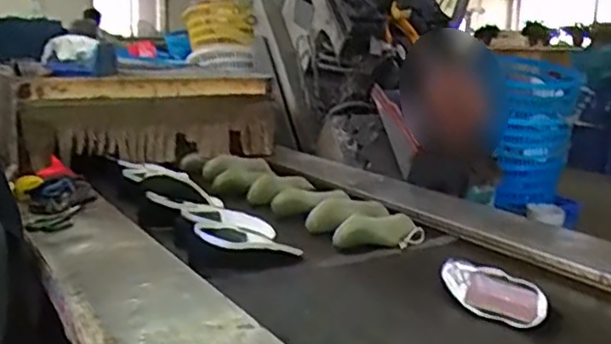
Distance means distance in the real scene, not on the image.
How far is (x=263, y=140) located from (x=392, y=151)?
0.560 m

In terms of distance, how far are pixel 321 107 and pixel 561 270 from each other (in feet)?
5.711

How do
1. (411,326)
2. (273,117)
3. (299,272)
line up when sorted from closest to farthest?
(411,326), (299,272), (273,117)

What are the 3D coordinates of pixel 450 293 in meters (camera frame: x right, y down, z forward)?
(0.261, 0.218, 1.176)

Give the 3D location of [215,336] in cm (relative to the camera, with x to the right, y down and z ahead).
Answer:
(-13.3, 24.3, 96.4)

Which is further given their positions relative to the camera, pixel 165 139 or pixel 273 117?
pixel 273 117

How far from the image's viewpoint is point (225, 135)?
2.542 metres

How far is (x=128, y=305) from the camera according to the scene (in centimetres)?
108.6

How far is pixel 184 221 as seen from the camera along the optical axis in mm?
1527

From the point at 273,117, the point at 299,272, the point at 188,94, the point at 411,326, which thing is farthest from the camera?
the point at 273,117

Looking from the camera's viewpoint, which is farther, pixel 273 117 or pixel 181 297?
pixel 273 117

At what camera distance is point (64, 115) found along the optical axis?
2263 millimetres

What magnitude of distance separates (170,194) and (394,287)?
83.7 cm

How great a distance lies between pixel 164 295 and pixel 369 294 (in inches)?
15.52

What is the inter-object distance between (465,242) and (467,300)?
1.507ft

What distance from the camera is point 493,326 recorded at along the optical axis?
1.067 metres

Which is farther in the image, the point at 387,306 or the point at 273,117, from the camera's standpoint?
the point at 273,117

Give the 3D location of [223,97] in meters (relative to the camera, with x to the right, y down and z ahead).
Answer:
(-0.325, -0.294, 2.581)

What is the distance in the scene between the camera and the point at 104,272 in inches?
51.73

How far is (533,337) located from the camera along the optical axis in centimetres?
103.3

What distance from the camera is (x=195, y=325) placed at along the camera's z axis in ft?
3.255

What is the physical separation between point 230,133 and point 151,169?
17.86 inches

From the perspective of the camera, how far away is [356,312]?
1.179 m
